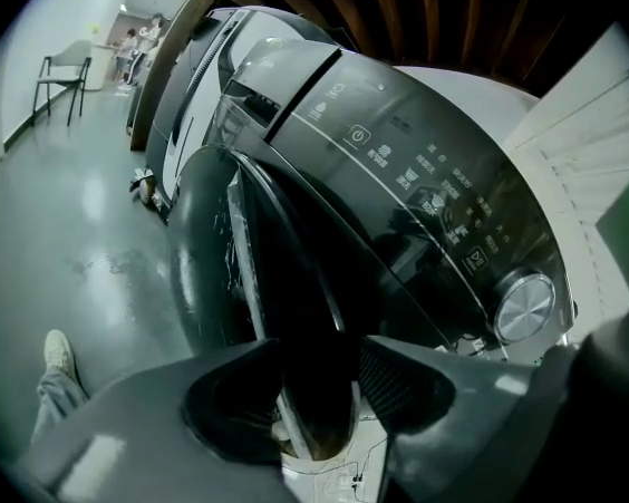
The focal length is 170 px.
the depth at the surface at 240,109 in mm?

187

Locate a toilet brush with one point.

not in view

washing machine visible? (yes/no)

yes

